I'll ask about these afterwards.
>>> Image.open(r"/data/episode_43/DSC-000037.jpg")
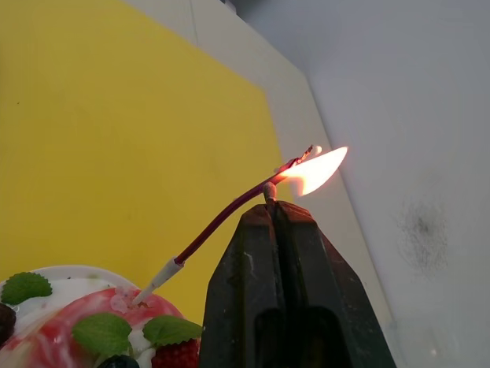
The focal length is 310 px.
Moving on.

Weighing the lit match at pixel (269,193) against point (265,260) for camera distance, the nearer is point (265,260).
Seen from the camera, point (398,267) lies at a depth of 572mm.
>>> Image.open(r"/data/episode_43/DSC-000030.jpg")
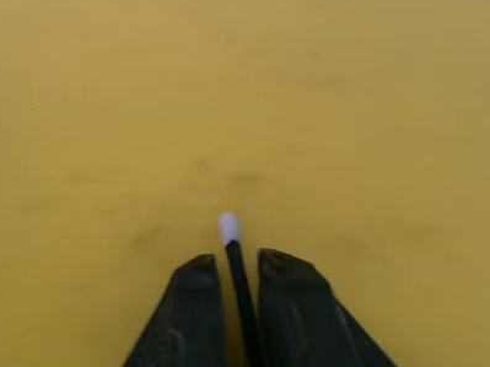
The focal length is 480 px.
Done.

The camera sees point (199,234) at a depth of 110mm.
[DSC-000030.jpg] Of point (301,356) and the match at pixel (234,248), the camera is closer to point (301,356).
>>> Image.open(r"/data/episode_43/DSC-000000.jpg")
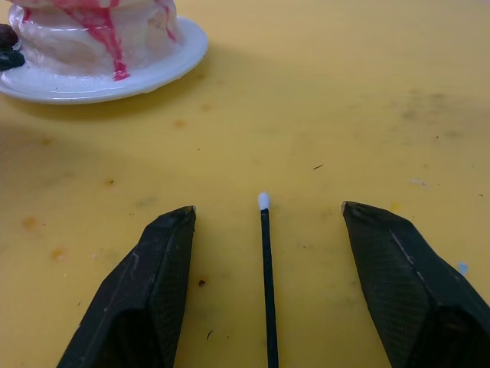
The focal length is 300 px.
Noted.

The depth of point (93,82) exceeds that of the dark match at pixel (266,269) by 50mm.
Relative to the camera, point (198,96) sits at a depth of 164mm.
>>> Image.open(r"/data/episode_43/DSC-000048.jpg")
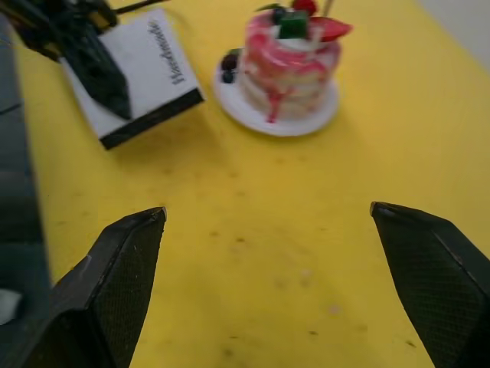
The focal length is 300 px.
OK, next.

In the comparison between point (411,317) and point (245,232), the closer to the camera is point (411,317).
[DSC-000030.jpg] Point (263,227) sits 115mm from the camera.
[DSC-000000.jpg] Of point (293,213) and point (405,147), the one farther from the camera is point (405,147).
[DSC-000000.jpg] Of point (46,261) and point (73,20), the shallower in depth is point (46,261).
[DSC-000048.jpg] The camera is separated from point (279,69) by 230mm.
